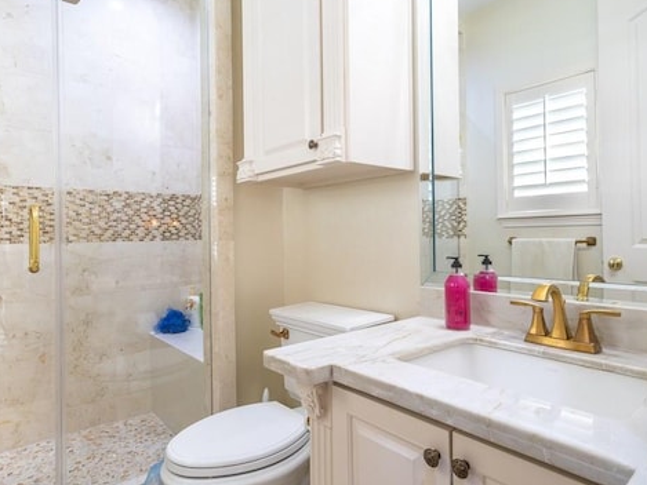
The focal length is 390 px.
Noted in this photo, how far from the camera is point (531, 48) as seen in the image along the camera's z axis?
3.59 feet

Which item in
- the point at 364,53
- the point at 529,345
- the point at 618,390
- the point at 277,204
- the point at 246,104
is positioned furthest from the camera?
the point at 277,204

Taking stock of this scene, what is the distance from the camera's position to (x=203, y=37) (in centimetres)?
167

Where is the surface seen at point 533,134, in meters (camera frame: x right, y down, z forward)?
(0.60, -0.31, 1.11)

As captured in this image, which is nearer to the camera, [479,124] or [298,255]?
[479,124]

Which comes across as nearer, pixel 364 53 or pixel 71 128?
pixel 364 53

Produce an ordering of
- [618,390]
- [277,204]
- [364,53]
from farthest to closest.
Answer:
1. [277,204]
2. [364,53]
3. [618,390]

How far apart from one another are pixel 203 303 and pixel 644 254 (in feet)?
4.94

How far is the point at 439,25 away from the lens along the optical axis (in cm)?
128

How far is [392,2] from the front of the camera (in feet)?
4.17

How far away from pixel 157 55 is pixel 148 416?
78.7 inches

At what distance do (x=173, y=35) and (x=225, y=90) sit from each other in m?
0.76

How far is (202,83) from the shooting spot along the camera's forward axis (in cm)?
170

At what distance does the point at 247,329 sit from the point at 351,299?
0.50 m

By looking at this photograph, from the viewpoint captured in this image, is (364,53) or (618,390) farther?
(364,53)

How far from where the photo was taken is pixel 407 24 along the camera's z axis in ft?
4.33

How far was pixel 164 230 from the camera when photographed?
2.14 metres

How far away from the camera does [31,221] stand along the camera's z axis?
1.71 meters

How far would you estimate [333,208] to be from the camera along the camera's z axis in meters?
1.66

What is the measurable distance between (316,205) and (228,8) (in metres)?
0.96

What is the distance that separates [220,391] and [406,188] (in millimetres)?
1125

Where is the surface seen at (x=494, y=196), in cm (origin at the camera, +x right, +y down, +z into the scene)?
(52, -14, 120)

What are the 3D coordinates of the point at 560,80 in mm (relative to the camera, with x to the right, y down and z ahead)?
(634, -435, 1041)
